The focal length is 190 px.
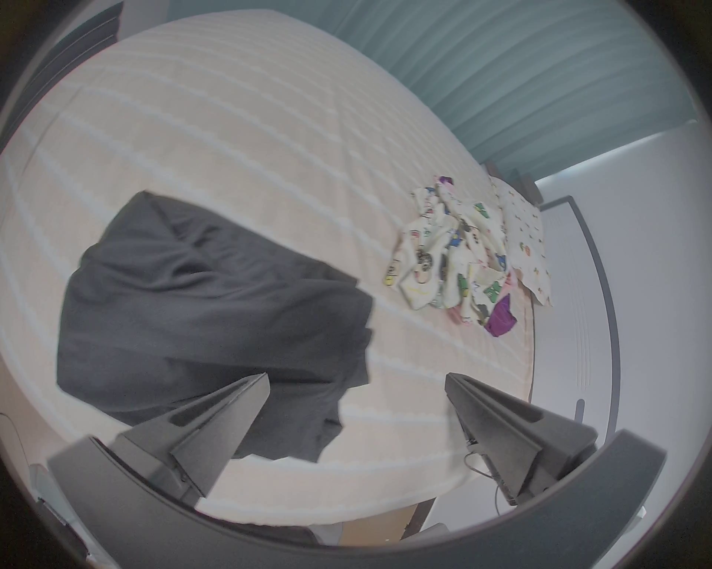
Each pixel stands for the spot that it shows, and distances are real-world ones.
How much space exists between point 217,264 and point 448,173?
26.51 inches

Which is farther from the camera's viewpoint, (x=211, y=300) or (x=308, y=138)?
(x=308, y=138)

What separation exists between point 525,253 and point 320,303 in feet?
3.002

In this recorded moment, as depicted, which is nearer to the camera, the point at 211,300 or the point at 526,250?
the point at 211,300

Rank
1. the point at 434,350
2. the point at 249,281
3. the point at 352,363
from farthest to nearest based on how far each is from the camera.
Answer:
the point at 434,350 > the point at 352,363 > the point at 249,281

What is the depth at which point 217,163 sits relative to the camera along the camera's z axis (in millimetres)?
178

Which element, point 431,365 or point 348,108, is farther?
point 348,108

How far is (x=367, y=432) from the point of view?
0.699 ft

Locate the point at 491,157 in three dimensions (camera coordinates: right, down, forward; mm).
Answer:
(1016, -951, 1076)

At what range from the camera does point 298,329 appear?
0.173m

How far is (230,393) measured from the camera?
63 mm

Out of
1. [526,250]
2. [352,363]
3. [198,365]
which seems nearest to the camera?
[198,365]

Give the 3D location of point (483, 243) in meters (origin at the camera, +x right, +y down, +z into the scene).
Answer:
(0.242, -0.077, 0.320)

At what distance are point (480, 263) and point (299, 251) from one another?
0.309 metres

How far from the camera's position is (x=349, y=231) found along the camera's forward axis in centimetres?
26.4

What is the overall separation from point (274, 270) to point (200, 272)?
2.73 inches

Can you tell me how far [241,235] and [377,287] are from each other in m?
0.183

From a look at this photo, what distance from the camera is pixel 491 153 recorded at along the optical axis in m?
1.051

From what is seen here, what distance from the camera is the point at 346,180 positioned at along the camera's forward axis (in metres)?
0.281

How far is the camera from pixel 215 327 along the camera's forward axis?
0.127 metres

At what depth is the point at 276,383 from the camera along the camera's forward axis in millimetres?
154

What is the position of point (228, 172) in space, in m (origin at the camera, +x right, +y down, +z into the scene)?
(-0.152, -0.136, 0.185)

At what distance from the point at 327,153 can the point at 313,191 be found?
0.298 feet
